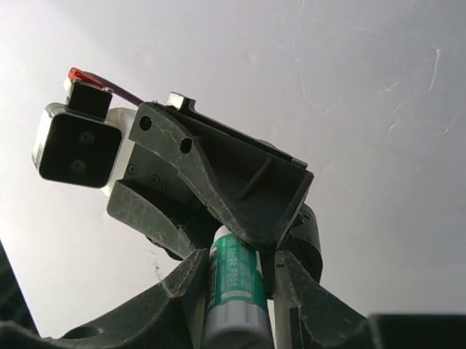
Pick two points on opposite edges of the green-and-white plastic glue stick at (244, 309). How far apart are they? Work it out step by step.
Actual size ≈ 1.9 cm
Edges: (207, 305), (267, 313)
Size in the image = sqrt((267 - 207)^2 + (313 - 305)^2) = 61 px
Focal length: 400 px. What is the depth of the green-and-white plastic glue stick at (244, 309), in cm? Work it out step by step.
Depth = focal length * actual size / size in the image = 400 * 1.9 / 61 = 12.5 cm
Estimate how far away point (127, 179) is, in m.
0.23
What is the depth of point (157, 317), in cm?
8.3
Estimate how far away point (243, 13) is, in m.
0.58
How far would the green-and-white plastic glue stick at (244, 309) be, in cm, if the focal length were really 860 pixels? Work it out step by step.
Depth = focal length * actual size / size in the image = 860 * 1.9 / 61 = 26.8 cm
